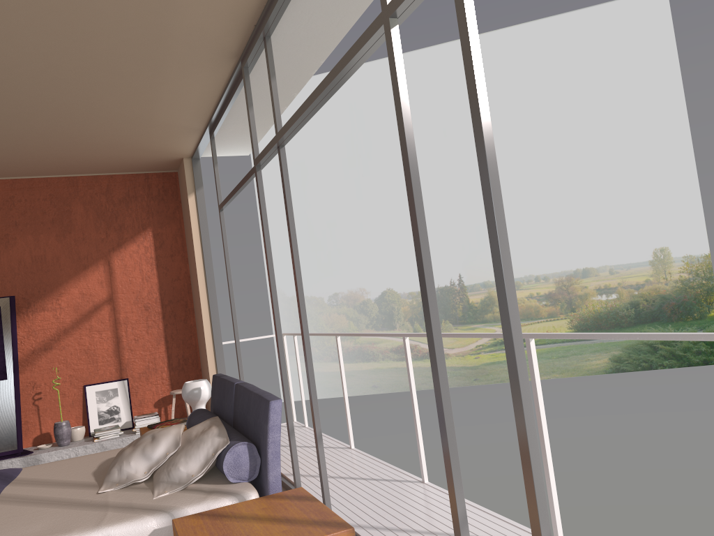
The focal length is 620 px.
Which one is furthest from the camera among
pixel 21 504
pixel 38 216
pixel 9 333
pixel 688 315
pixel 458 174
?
pixel 458 174

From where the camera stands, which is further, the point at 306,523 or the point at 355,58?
the point at 355,58

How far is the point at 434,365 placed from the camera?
7.40 ft

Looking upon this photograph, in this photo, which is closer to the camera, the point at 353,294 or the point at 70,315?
the point at 70,315

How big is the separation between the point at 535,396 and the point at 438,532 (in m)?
0.95

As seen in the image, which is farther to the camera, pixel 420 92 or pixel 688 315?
pixel 420 92

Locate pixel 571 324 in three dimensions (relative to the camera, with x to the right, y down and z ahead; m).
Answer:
(7.50, 1.96, 21.62)

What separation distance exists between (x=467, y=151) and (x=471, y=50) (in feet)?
70.4

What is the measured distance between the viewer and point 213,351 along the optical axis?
6.75m

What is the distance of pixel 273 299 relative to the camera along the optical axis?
4.29 m

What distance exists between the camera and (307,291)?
80.6 ft

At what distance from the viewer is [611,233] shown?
21.3m

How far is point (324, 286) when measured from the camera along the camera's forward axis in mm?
24347

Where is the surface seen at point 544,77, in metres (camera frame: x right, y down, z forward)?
(6.65, -6.77, 21.96)

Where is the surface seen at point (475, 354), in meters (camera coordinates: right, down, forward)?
(4.34, 3.15, 22.59)

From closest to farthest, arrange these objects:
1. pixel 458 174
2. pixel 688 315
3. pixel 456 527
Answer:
pixel 456 527 < pixel 688 315 < pixel 458 174

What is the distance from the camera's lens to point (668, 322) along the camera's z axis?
2072cm

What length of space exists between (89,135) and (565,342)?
19151mm

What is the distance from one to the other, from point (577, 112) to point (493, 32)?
4250 mm

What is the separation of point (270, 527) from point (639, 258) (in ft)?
69.6

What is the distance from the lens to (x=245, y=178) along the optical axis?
4.83 m

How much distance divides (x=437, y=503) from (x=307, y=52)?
317 centimetres

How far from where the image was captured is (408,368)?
419cm
